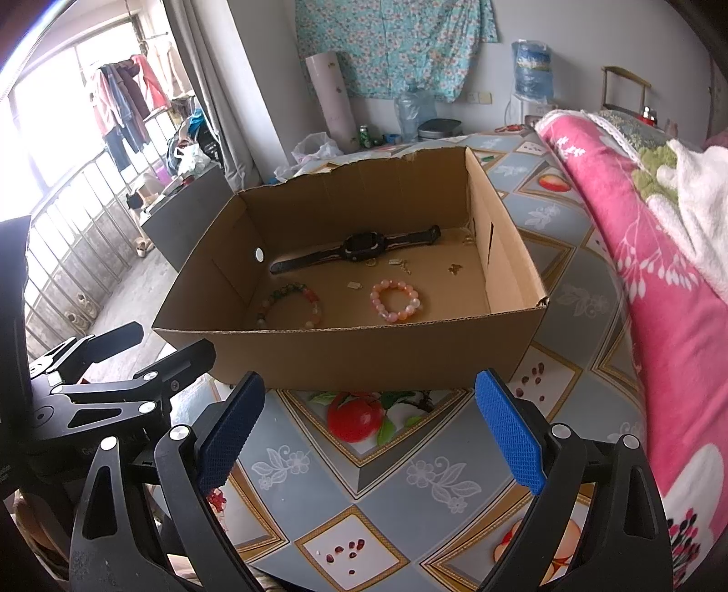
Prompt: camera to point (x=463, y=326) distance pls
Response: 5.6 in

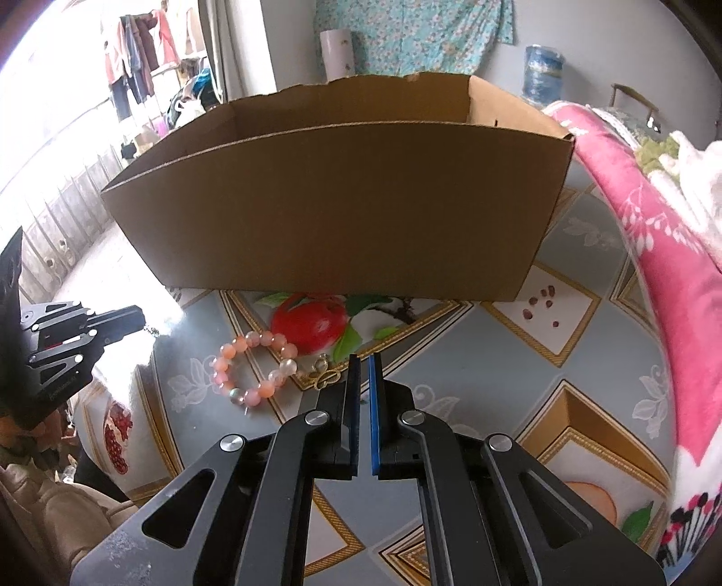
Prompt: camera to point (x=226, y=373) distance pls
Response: 6.2 in

